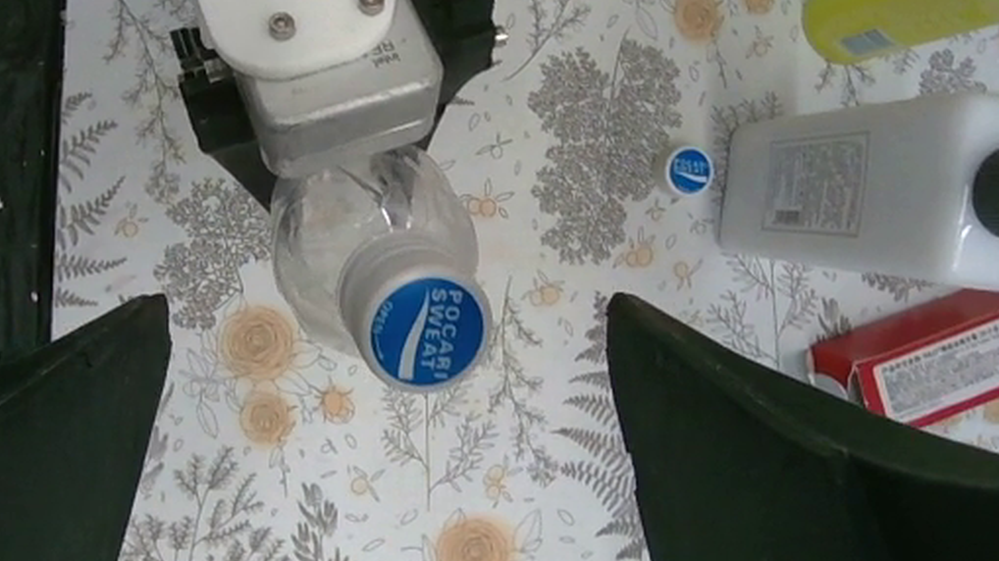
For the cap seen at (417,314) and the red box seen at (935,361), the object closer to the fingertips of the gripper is the cap.
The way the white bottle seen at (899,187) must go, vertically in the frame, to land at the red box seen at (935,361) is down.
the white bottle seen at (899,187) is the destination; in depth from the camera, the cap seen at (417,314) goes farther
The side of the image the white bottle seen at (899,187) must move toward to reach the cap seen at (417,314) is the left.
